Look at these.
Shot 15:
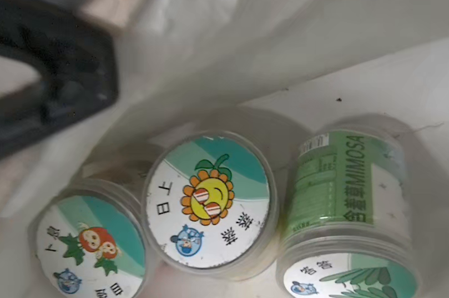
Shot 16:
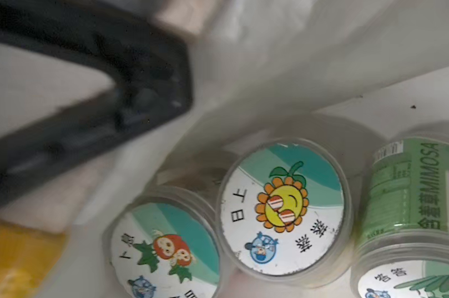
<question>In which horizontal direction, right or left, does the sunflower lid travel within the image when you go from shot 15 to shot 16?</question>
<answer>right</answer>
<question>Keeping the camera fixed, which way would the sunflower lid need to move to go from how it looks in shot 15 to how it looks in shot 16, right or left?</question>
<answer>right</answer>
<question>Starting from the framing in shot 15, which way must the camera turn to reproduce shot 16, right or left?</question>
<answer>left</answer>
